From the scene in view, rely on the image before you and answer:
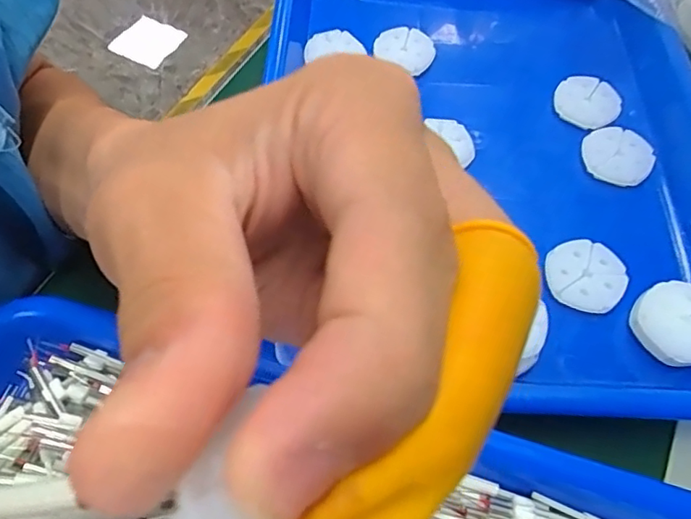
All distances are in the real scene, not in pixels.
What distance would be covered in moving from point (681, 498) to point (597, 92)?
0.228m

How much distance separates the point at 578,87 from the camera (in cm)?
33.6

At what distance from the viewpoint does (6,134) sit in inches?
8.34

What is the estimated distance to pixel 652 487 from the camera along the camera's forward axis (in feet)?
0.661

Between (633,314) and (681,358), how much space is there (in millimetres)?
26

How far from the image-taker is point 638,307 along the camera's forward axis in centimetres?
25.8

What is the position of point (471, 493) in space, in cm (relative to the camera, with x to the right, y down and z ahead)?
(4.8, 8.9, 21.1)

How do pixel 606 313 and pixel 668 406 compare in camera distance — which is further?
pixel 606 313

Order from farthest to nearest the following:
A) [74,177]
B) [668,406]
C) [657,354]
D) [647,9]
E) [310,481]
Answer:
[647,9]
[657,354]
[668,406]
[74,177]
[310,481]

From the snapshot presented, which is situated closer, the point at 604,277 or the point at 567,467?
the point at 567,467

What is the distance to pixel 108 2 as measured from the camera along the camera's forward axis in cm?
145.4

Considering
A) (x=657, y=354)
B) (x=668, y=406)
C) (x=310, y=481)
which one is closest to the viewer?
(x=310, y=481)

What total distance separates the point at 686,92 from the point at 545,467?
0.246 metres

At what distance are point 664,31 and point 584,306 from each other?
0.603 feet

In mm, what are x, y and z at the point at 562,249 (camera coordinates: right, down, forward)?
(107, -5, 275)

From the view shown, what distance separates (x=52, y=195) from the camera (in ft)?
0.766

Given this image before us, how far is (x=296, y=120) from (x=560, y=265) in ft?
0.675

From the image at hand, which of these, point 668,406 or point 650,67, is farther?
point 650,67

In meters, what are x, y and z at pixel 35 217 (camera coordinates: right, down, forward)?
(-0.136, -0.019, 0.244)

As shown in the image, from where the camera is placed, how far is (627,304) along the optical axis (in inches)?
10.43

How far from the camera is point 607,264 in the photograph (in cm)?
27.3

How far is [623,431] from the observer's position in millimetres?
249

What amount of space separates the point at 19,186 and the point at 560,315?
0.249 m
